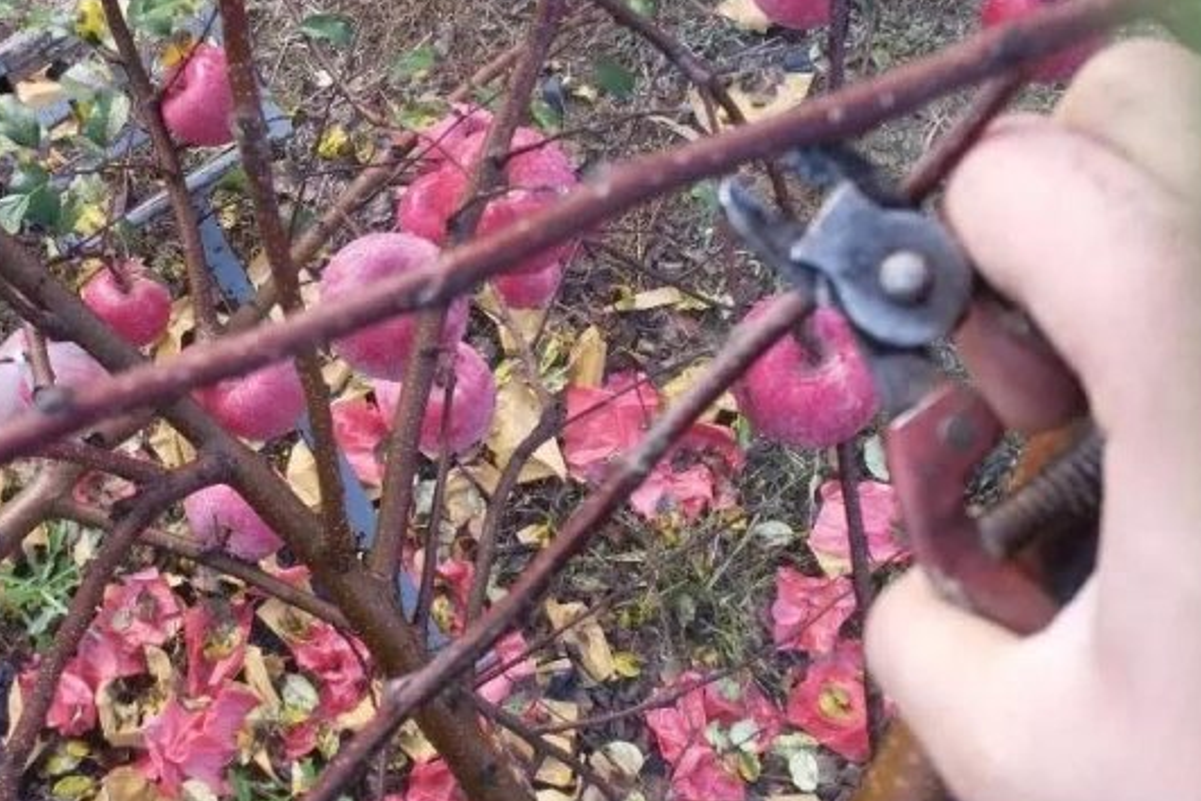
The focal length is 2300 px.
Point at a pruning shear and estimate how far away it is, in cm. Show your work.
Pixel: (926, 401)
Edge pixels: (797, 152), (1057, 607)
Size in pixels = sqrt((1057 - 797)^2 + (607 - 152)^2) = 524 px
True size ≈ 10.9 cm
Depth = focal length * true size / size in pixels = 2300 * 10.9 / 524 = 47.8 cm
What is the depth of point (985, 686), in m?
0.458
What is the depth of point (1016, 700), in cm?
45.0
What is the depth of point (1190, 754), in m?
0.425
